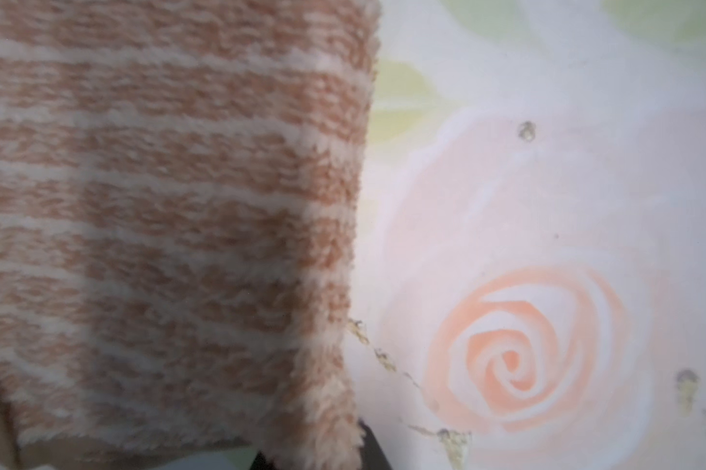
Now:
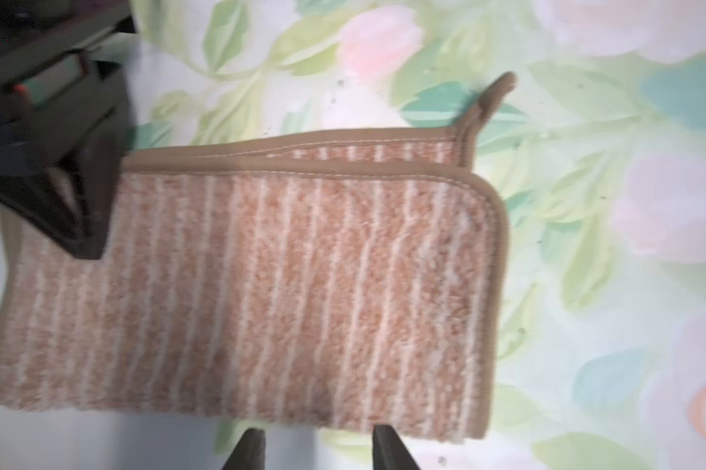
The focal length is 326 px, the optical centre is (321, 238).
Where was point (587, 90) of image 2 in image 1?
out of view
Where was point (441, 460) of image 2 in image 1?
[520, 142]
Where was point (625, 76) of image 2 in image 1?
out of view
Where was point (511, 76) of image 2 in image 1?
out of view
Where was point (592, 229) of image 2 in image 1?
out of view
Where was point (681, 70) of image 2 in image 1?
out of view
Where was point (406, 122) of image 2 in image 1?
out of view
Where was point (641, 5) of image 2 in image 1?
out of view
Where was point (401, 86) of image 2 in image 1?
out of view
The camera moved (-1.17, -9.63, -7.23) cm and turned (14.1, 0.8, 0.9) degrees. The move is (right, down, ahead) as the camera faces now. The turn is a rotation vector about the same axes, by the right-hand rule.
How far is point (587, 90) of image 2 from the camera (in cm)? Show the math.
Same point in image 1: out of view, so can't triangulate
Depth by eye ≈ 14.0 cm
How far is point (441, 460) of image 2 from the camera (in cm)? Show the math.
Same point in image 1: (520, 142)
Lens distortion: small, but non-square pixels can throw off triangulation
Depth by eye ≈ 14.7 cm
